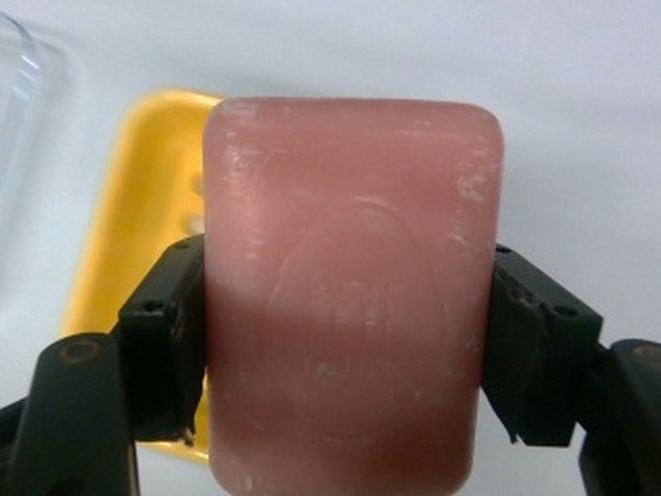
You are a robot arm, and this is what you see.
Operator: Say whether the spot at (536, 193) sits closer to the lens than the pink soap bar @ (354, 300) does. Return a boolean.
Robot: False
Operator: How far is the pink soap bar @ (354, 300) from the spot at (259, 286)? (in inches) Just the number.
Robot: 0.6
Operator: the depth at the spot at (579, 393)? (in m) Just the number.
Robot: 0.070
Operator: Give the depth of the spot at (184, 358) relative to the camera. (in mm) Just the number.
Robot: 68
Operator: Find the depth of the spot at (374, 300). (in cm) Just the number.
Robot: 7.0
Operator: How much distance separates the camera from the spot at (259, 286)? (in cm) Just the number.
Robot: 6.9
